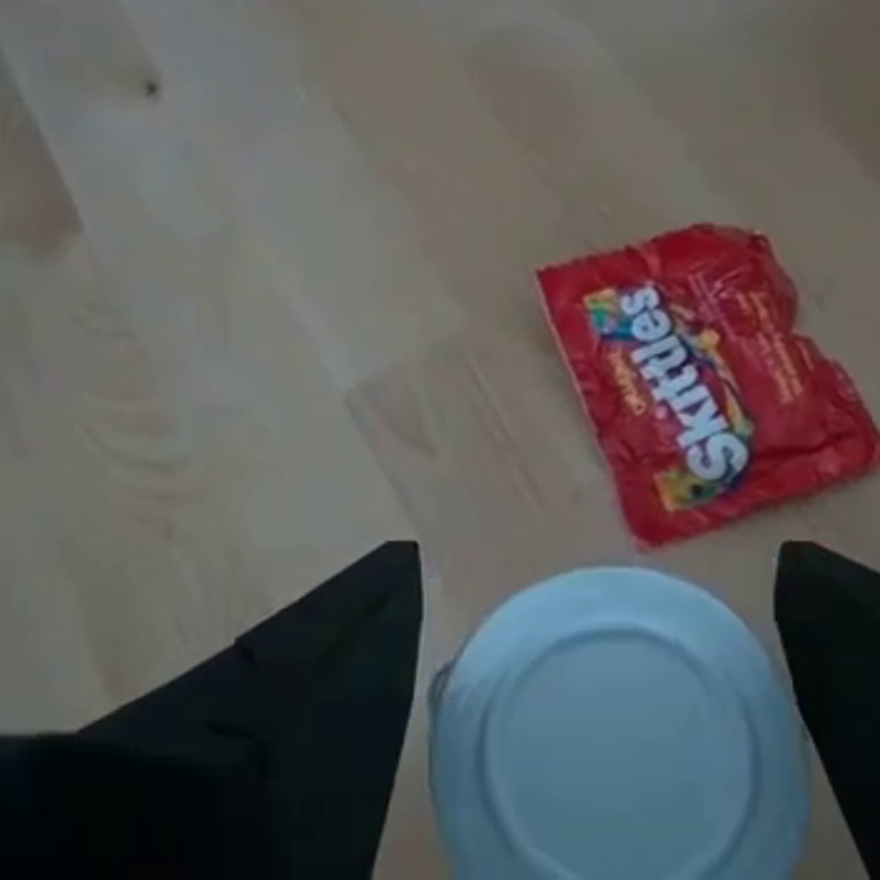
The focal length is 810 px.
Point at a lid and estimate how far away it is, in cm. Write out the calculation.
Position in the image: (616, 731)
Endpoints: (435, 724), (796, 724)
Size in pixels = 796 − 435 = 361 px
Physical size ≈ 4.0 cm
Depth = focal length × physical size ÷ size in pixels = 810 × 4.0 ÷ 361 = 9.0 cm
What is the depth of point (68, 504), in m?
0.221
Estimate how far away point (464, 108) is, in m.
0.262
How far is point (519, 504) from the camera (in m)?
0.216
